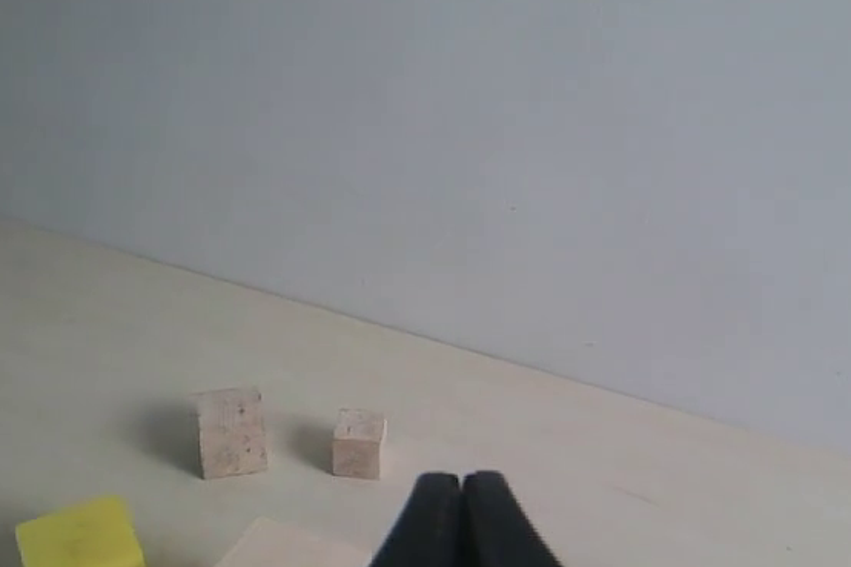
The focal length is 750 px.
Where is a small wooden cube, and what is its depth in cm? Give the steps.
Pixel: (231, 415)
Endpoints: (226, 389), (235, 473)
Span in pixels = √((235 − 226)² + (473 − 389)²) = 84 px
Real span ≈ 6.8 cm
Depth = focal length × real span / span in pixels = 750 × 6.8 / 84 = 60.7 cm
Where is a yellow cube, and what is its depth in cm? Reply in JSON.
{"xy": [80, 550], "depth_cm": 45.8}
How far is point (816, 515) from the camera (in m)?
0.627
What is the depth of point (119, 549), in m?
0.462
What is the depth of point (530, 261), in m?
0.736
